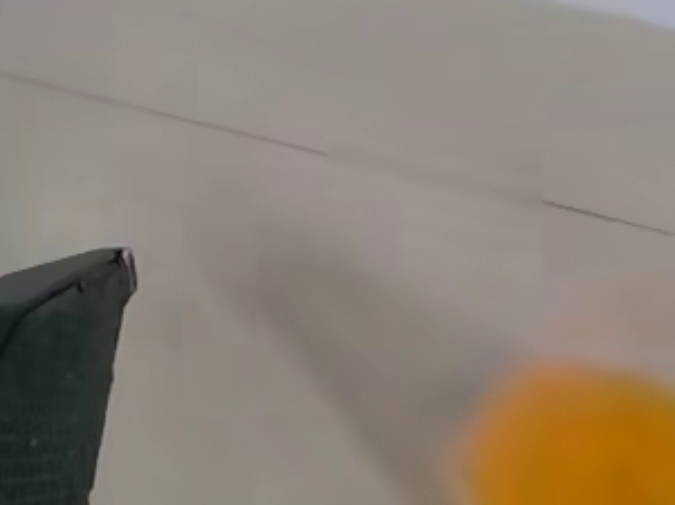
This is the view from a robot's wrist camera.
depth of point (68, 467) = 8.3 centimetres
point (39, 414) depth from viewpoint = 7.6 centimetres
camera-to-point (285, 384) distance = 27.5 centimetres
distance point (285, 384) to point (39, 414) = 20.1 centimetres
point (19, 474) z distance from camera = 7.2 centimetres
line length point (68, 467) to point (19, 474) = 1.1 centimetres
